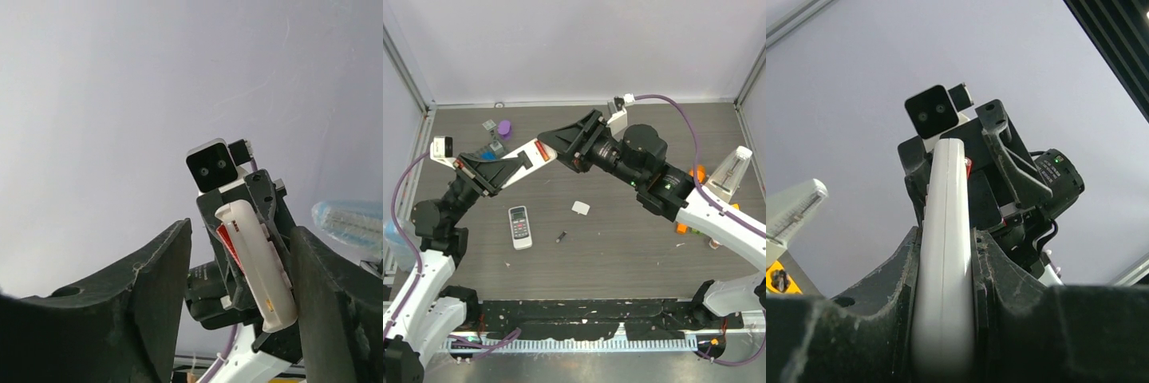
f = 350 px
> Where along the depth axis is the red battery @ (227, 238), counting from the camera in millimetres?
Roughly 141 mm.
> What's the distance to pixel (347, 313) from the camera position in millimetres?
Roughly 62 mm.
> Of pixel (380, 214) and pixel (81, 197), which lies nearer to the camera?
Pixel (380, 214).
